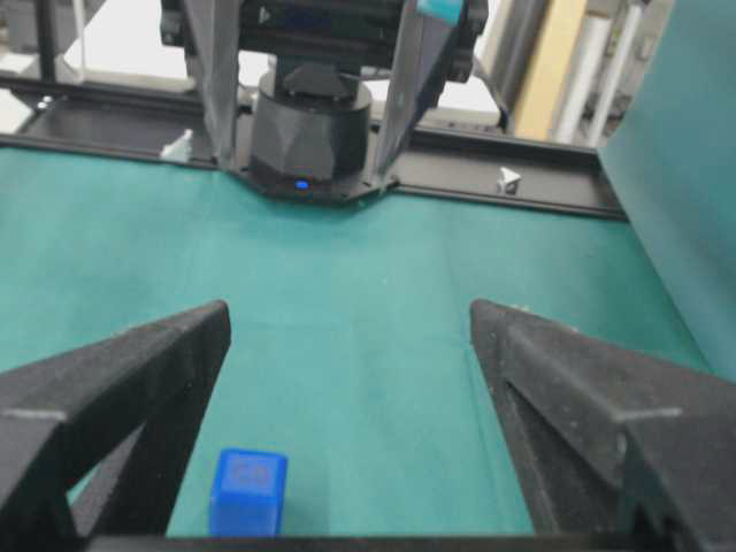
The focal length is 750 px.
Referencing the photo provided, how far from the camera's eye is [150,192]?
27.55 inches

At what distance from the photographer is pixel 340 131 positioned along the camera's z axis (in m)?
0.717

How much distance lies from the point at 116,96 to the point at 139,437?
77.6 centimetres

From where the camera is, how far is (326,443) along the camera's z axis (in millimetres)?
493

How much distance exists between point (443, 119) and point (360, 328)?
1.620ft

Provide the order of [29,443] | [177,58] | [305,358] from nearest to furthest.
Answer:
[29,443] → [305,358] → [177,58]

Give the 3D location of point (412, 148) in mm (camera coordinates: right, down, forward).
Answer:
(56, -157, 848)

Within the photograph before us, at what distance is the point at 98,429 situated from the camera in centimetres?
9.7

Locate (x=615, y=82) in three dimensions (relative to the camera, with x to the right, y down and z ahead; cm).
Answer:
(56.1, -45.5, 165.9)

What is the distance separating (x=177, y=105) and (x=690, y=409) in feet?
2.679

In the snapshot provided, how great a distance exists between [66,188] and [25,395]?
637mm

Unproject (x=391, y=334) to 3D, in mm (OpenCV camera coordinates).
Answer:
(23, 37, 594)

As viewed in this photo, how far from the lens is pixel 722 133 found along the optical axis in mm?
657

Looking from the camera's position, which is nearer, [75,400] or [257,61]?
[75,400]

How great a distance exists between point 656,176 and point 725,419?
2.381ft

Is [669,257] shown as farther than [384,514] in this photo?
Yes

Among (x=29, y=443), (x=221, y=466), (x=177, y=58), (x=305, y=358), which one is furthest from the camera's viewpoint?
(x=177, y=58)

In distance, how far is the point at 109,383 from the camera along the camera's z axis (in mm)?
101

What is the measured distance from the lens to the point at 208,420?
0.492m

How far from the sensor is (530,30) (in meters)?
1.723

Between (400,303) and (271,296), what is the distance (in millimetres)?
108

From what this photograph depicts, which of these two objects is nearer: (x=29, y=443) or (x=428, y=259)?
(x=29, y=443)

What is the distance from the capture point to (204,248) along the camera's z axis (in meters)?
0.642
